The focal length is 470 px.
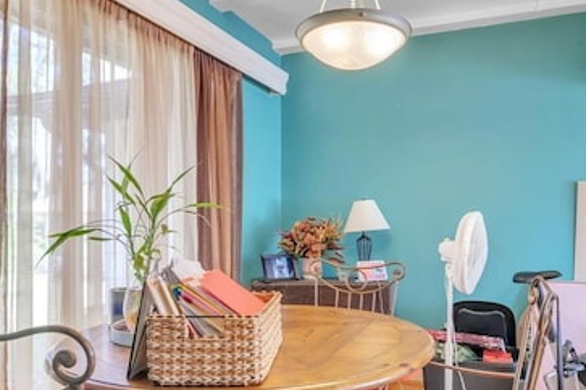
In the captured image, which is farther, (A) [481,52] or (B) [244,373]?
(A) [481,52]

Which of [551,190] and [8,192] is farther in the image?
[551,190]

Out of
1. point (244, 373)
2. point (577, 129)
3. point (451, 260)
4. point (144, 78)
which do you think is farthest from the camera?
point (577, 129)

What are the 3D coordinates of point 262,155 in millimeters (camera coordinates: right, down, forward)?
(-235, -314, 3882)

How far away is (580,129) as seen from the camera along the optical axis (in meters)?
3.22

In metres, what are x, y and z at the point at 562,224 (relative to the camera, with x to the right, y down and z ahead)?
(1.94, 0.22, 3.21)

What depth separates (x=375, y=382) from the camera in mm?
986

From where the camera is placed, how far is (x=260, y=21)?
3705 mm

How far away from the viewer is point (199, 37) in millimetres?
3048

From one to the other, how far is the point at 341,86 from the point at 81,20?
2.11m

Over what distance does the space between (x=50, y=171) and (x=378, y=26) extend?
1.52m

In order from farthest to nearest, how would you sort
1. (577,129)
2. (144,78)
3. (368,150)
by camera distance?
(368,150) > (577,129) > (144,78)

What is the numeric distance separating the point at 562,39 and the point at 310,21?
2.52 meters

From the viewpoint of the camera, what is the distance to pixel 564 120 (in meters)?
3.26

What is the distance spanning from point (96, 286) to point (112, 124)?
82cm

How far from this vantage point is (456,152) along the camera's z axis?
3.54 meters

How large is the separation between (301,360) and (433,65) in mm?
3075

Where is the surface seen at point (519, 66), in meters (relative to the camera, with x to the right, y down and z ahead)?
(1.68, -0.95, 3.41)

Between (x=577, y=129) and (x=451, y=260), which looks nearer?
(x=451, y=260)

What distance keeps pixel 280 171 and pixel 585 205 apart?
7.80 ft

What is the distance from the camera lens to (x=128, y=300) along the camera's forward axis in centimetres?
140

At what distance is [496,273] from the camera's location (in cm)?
334

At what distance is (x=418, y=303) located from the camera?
3.54 metres
